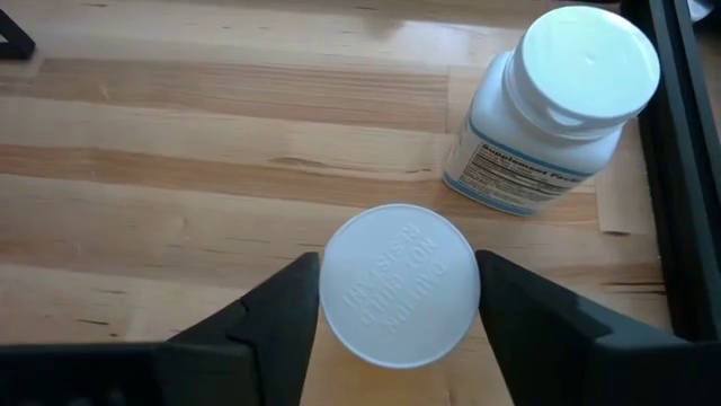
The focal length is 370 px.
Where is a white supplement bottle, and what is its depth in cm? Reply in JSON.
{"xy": [558, 107], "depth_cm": 9.9}
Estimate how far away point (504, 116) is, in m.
0.118
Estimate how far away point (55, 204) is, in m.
0.177
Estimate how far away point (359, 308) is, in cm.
9.4
